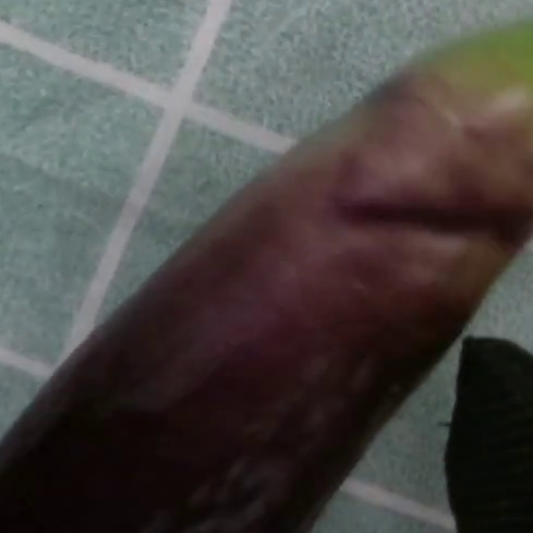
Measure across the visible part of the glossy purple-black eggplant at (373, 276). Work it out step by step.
True size ≈ 2.9 cm
Endpoints: (258, 175), (451, 344)
Size in the image = √((451 - 258)² + (344 - 175)²) = 257 px
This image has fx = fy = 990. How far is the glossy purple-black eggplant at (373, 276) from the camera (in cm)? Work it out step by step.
Depth = focal length × true size / size in the image = 990 × 2.9 / 257 = 11.2 cm
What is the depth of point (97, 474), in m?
0.110
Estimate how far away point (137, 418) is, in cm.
11.0
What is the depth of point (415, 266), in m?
0.107
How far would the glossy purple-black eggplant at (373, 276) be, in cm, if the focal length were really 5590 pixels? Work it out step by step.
Depth = focal length × true size / size in the image = 5590 × 2.9 / 257 = 63.1 cm
